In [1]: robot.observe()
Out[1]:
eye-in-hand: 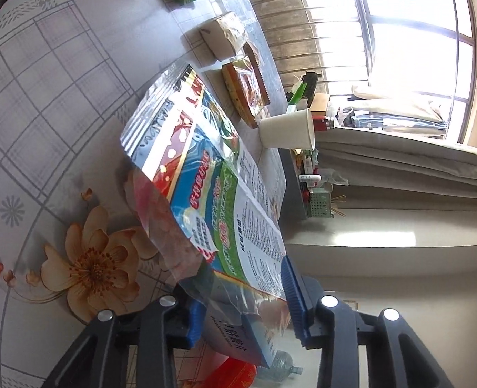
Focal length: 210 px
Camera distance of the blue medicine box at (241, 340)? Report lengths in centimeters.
15.3cm
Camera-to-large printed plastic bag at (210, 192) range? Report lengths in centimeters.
12.3cm
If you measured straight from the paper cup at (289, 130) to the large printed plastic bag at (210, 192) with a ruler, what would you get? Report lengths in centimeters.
24.2cm
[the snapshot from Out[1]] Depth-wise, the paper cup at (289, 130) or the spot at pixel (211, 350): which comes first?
the spot at pixel (211, 350)
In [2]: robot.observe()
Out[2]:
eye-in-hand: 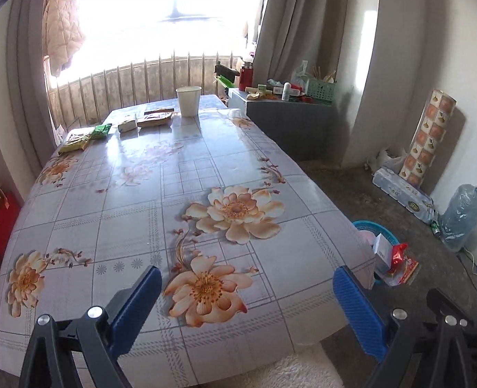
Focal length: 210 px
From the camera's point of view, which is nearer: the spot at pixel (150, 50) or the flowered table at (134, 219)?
the flowered table at (134, 219)
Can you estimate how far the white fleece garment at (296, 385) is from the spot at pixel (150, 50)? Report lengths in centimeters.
242.0cm
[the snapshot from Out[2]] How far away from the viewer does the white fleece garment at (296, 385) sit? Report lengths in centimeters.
13.6cm
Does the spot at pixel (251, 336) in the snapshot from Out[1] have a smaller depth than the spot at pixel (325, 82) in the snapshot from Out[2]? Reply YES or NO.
YES
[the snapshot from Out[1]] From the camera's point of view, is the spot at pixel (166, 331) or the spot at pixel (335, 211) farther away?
the spot at pixel (335, 211)
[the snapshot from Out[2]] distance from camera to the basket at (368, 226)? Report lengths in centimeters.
64.8cm
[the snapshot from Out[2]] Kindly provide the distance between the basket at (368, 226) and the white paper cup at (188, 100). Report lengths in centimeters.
72.1cm
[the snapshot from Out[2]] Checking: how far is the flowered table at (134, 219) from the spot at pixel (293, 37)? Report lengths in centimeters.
140.8cm
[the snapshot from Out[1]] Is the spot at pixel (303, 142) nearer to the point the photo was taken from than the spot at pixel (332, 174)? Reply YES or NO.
YES
